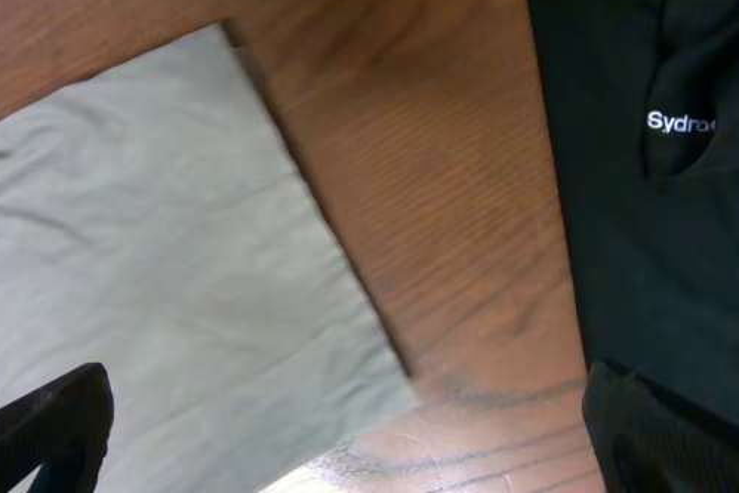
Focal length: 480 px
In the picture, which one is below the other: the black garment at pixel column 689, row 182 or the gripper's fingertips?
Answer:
The gripper's fingertips
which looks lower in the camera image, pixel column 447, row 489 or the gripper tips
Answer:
Pixel column 447, row 489
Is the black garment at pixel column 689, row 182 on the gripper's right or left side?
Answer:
Right
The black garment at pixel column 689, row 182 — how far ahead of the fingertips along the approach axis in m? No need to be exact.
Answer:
Approx. 0.18 meters
